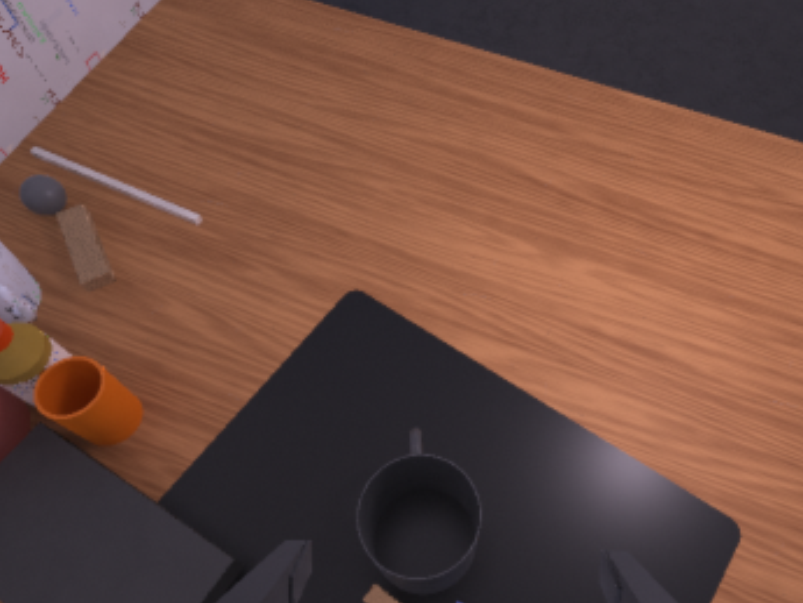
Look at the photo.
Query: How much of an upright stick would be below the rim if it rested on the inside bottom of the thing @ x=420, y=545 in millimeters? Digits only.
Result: 99
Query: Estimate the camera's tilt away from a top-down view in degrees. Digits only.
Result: 32
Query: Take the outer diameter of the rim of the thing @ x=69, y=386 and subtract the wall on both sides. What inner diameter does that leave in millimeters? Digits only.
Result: 51
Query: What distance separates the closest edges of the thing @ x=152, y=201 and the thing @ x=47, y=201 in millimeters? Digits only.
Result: 30
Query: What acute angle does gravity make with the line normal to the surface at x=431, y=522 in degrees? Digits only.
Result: 0
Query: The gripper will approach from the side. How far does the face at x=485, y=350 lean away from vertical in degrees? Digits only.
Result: 90
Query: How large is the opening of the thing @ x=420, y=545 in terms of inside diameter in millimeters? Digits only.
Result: 88
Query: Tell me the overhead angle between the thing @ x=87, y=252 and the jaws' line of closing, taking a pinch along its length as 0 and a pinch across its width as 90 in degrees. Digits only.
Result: 59
